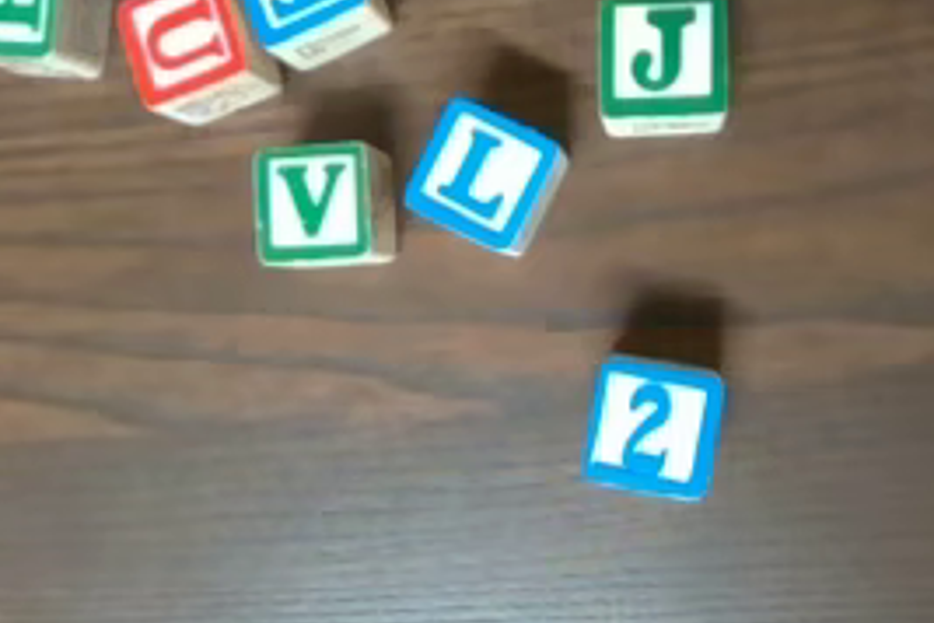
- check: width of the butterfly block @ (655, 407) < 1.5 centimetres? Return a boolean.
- false
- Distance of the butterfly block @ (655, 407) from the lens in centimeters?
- about 27.2 centimetres
